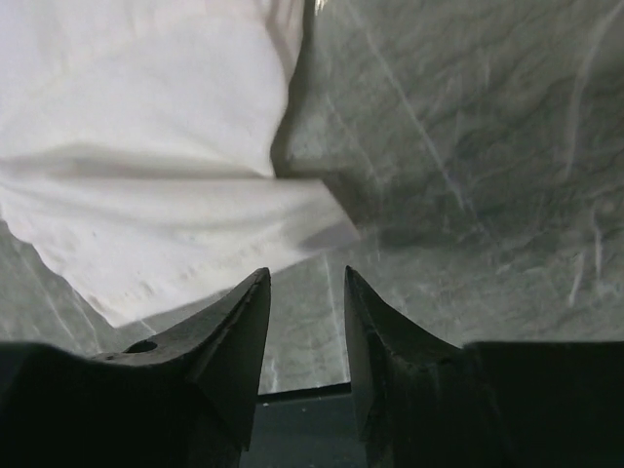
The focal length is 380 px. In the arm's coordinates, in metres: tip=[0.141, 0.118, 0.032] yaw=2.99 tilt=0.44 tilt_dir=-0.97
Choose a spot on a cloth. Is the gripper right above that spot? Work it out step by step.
Cloth: pixel (141, 106)
Where the gripper would land: (325, 245)
Offset right in the image: about -0.081 m
Offset up in the image: about 0.055 m
Image right, in the arm's axes = (cos(yaw), sin(yaw)) = (cos(2.99), sin(2.99)) = (-0.989, 0.151)
Image up, in the arm's axes = (-sin(yaw), cos(yaw)) = (-0.151, -0.989)
Move = offset right * image right + offset up * image up = -0.081 * (-0.989, 0.151) + 0.055 * (-0.151, -0.989) = (0.072, -0.067) m
Target = tip + move = (0.141, 0.118) + (0.072, -0.067) = (0.213, 0.051) m
Distance to move = sqrt(0.072^2 + (-0.067)^2) = 0.098 m
Lined up (within 0.02 m)? 0.098 >= 0.02, so no
